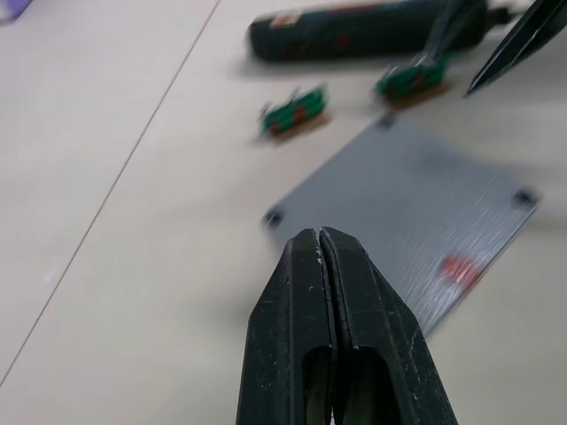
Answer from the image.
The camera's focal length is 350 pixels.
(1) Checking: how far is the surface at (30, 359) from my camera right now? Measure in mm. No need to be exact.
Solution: 190
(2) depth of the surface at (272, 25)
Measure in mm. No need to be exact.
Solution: 246
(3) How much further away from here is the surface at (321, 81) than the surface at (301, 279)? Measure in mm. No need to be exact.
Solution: 183
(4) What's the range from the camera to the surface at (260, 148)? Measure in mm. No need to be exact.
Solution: 230
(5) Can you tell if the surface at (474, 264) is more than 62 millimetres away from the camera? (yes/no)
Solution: yes
